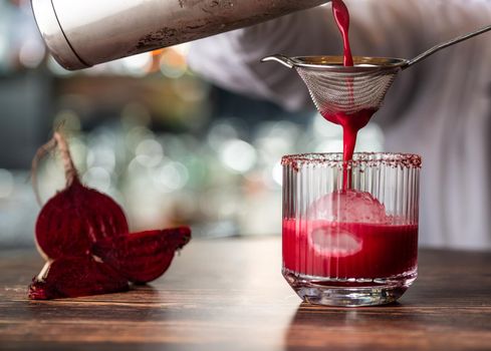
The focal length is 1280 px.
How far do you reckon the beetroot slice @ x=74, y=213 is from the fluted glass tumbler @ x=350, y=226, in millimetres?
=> Around 208 mm.
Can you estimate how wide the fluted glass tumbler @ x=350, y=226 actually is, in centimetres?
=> Around 8.9 cm across.
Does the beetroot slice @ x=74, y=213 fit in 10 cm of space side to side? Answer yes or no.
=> yes
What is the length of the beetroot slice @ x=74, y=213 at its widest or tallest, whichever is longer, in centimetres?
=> It's 8.3 cm long.
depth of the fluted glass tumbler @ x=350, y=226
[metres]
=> The depth is 0.742 m.
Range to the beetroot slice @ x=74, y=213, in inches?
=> Around 33.6 in.
